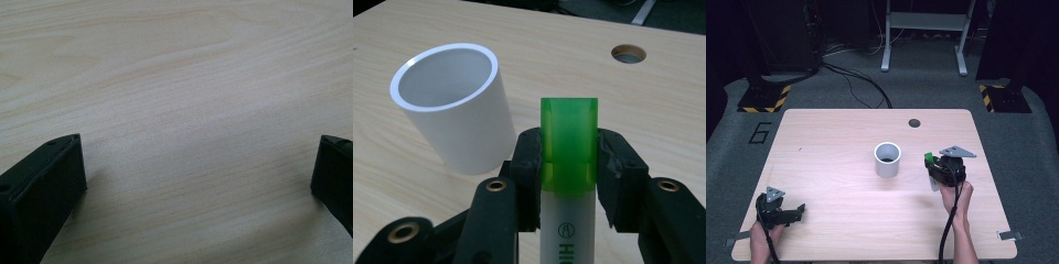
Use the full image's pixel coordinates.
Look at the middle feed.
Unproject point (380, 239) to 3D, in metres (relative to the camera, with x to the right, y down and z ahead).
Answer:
(-0.034, 0.024, 0.057)

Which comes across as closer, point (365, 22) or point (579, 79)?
point (579, 79)

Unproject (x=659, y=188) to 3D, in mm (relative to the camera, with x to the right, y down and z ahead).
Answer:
(37, 16, 65)

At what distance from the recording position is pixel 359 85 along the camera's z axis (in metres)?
0.368

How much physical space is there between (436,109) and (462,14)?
38.2 cm

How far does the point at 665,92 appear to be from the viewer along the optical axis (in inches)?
11.26

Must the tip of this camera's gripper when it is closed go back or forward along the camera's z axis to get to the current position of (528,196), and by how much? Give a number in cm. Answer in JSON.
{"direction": "back", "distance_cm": 3.7}

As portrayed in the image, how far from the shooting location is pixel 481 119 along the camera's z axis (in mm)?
194

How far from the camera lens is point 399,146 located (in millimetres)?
283

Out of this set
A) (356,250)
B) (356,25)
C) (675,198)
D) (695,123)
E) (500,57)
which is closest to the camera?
(675,198)

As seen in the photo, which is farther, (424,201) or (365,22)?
(365,22)

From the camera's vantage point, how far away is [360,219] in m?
0.233

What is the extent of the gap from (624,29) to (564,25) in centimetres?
10.2

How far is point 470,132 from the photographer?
19.7 centimetres

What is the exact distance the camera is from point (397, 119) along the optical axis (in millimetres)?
312

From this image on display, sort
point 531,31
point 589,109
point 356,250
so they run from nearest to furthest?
1. point 589,109
2. point 356,250
3. point 531,31

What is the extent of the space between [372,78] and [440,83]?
0.204 m

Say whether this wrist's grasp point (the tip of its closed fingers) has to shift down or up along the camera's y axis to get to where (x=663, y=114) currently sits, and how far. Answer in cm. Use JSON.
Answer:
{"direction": "up", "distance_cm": 2.7}

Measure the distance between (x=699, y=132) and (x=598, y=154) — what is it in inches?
8.61

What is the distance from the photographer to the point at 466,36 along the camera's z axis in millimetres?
424

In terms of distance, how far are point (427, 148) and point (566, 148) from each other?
0.225m

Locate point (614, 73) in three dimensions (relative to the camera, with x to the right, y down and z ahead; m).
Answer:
(0.117, -0.081, 0.319)

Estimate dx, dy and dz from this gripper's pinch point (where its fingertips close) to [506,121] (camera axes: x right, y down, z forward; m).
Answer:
(-0.038, -0.016, 0.118)

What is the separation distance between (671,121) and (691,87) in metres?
0.069

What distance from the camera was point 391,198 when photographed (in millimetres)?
242

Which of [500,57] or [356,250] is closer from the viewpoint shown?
[356,250]

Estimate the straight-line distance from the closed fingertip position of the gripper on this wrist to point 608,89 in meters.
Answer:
0.216
